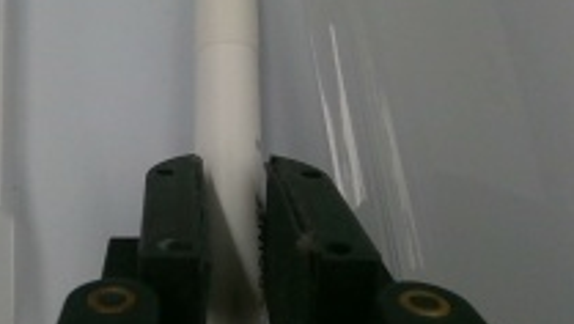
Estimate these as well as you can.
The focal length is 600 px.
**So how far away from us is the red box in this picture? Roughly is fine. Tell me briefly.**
I don't see a red box.

**Point to a white pen, then give the depth in cm.**
(226, 67), 9 cm

